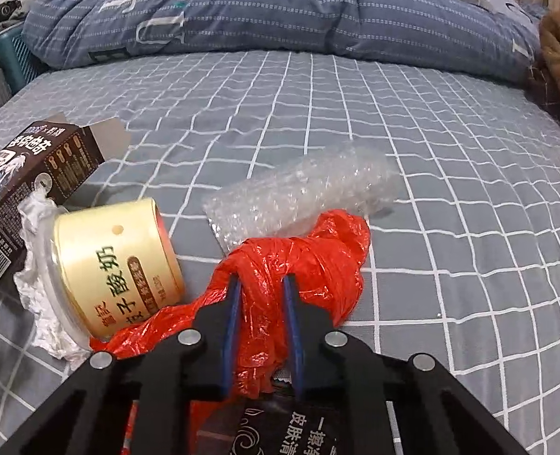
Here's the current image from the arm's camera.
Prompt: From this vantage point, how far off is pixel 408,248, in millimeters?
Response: Pixel 408,248 sits about 203 mm away.

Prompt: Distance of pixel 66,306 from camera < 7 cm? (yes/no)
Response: no

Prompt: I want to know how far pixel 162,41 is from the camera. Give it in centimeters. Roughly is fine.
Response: Approximately 57 cm.

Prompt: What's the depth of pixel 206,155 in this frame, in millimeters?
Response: 284 mm from the camera.

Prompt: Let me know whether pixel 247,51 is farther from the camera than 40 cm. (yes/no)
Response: yes

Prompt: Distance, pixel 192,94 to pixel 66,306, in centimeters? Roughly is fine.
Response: Roughly 40 cm in a straight line.

